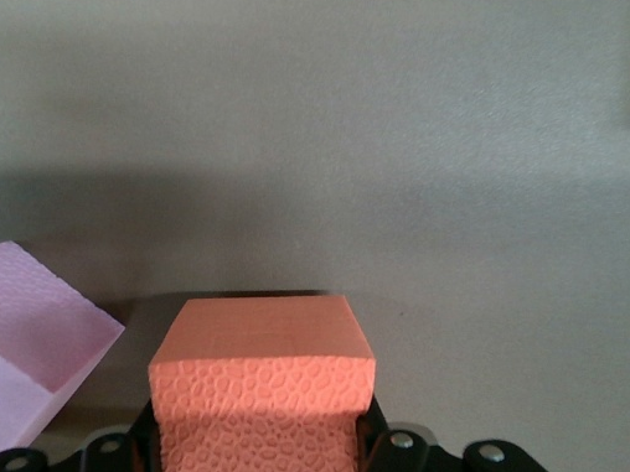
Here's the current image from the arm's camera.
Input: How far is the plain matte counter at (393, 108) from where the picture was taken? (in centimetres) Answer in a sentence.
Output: I'd estimate 19.0 cm.
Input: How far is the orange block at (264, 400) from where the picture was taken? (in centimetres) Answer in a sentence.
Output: I'd estimate 12.7 cm.
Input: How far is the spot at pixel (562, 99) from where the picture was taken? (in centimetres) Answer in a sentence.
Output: I'd estimate 19.2 cm.
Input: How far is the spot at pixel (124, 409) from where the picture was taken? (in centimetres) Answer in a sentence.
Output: I'd estimate 20.4 cm.
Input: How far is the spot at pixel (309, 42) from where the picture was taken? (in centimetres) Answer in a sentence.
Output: I'd estimate 18.6 cm.
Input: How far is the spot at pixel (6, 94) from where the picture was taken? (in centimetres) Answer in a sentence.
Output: I'd estimate 18.5 cm.
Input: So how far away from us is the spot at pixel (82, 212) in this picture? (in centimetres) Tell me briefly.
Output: 19.2 cm, roughly.
